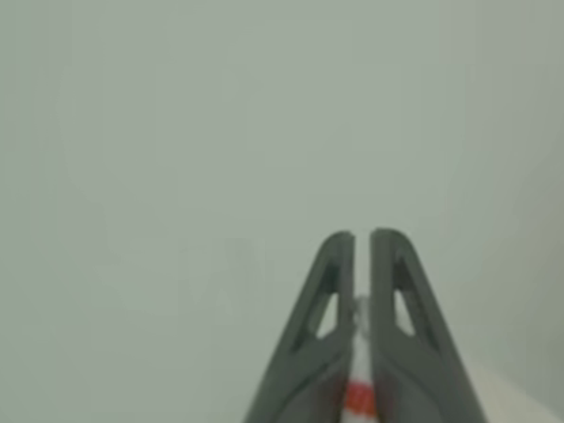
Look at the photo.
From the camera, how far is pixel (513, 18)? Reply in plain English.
The depth is 11.9 inches.

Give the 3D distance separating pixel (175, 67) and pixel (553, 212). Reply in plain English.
About 8.0 inches apart.

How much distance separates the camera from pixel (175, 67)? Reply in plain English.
The camera is 12.3 inches from pixel (175, 67).

